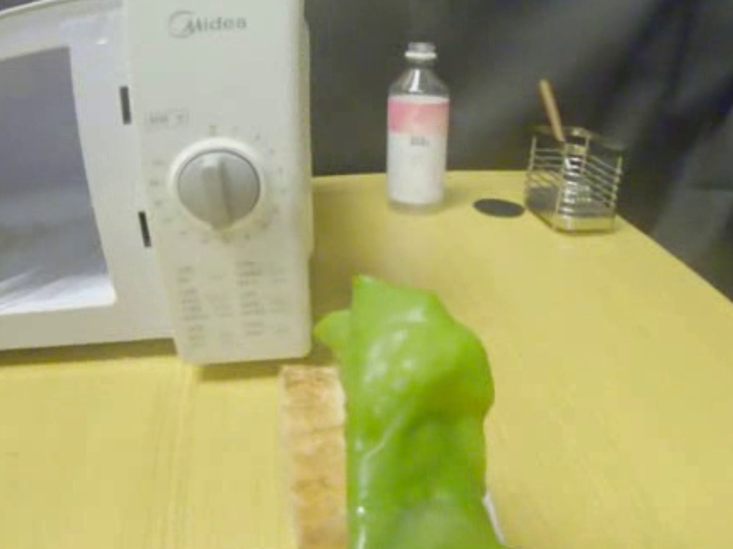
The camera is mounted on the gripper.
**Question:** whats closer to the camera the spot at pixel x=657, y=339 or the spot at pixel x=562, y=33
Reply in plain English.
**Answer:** I'd say the spot at pixel x=657, y=339.

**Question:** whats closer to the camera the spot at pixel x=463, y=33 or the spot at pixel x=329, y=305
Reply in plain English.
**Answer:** I'd say the spot at pixel x=329, y=305.

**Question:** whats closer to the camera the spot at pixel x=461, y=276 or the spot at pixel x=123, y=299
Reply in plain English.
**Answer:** I'd say the spot at pixel x=123, y=299.

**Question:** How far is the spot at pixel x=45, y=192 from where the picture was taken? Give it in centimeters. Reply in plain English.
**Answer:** Maybe 46.4 cm.

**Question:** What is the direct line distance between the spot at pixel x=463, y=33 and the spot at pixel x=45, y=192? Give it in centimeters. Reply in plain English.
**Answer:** Looks like 49.6 cm.

